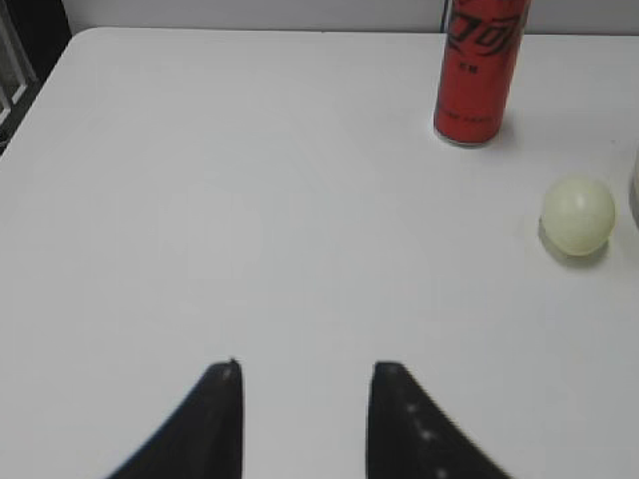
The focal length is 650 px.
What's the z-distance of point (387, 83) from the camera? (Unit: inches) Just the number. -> 22.7
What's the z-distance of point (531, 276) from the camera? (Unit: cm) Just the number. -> 41.9
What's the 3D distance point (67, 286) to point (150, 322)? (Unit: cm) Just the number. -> 6.7
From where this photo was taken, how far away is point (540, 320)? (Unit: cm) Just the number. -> 39.6
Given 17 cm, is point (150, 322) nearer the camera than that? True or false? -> False.
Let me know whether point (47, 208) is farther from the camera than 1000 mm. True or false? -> False.
